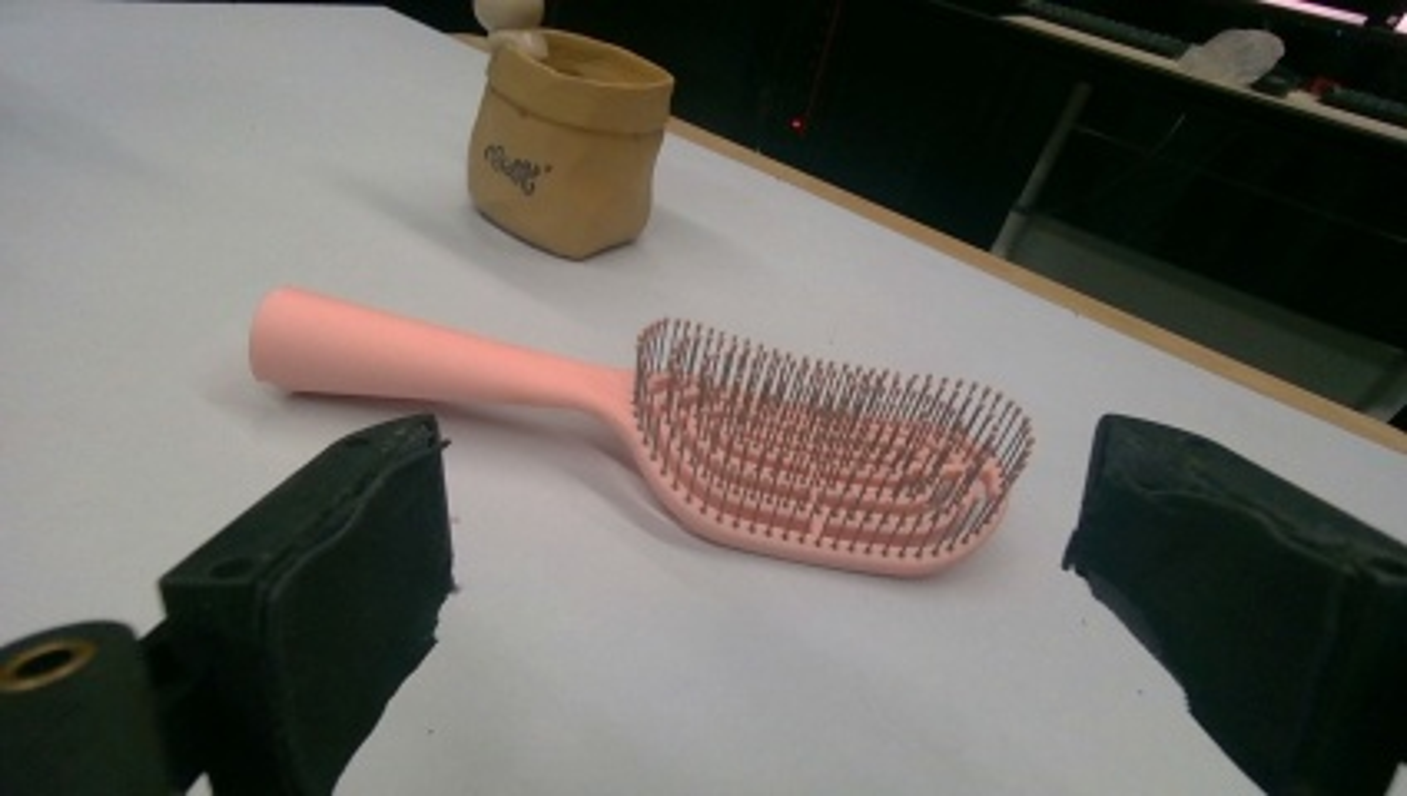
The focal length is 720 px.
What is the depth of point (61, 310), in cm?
21.8
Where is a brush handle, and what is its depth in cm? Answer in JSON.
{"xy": [333, 346], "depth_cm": 19.9}
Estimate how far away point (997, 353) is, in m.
0.339
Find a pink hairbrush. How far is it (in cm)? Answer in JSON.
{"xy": [861, 492], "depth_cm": 20.8}
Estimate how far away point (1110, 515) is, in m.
0.083
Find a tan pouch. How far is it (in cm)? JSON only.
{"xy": [572, 107], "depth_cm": 27.9}
